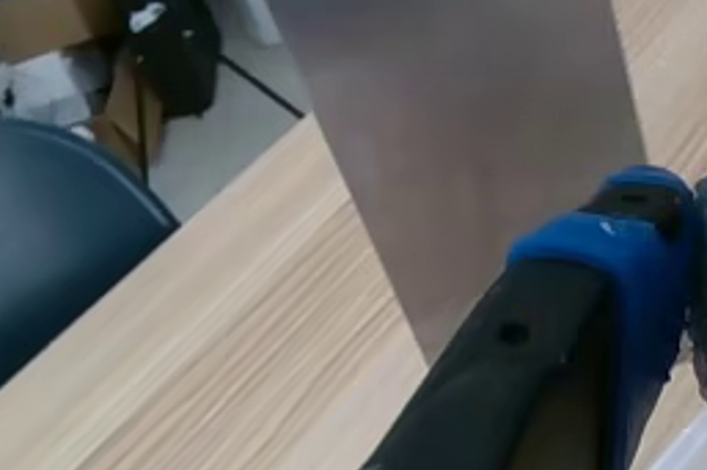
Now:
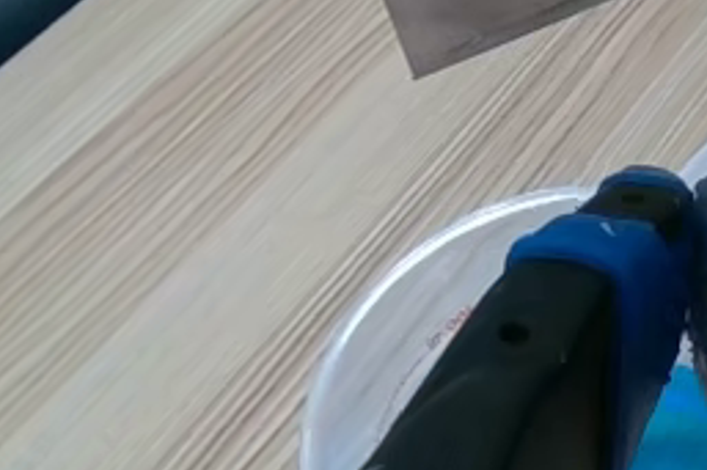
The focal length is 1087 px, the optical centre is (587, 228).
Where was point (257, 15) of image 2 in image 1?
[269, 303]
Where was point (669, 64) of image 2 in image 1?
hidden
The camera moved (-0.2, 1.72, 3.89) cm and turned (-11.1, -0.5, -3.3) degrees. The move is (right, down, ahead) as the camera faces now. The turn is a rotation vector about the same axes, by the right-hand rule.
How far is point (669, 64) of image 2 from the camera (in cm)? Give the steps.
Same point in image 1: hidden, so can't triangulate
Depth by eye ≈ 35.5 cm
